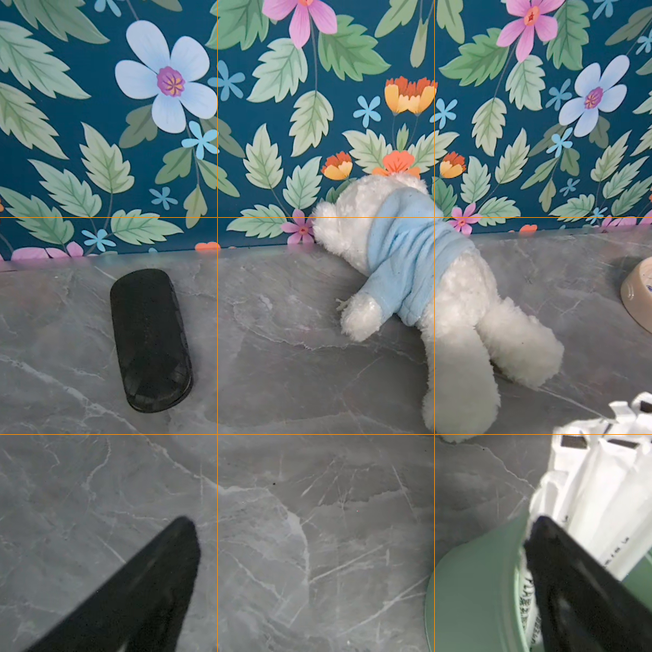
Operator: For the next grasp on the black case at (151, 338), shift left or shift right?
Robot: left
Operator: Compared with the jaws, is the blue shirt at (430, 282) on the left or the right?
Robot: right
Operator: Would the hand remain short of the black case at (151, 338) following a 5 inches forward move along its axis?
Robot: yes
